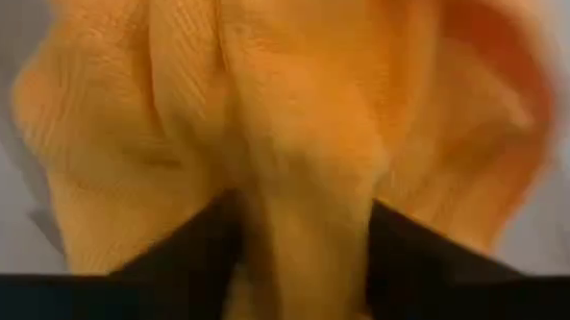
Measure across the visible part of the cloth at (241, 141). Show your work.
Physical span ~ 16.2 cm
Edge pixels: (27, 141), (551, 141)
Span in the image = 551 - 27 = 524 px
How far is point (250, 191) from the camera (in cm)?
8.6
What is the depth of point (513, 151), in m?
0.111
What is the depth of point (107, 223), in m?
0.097
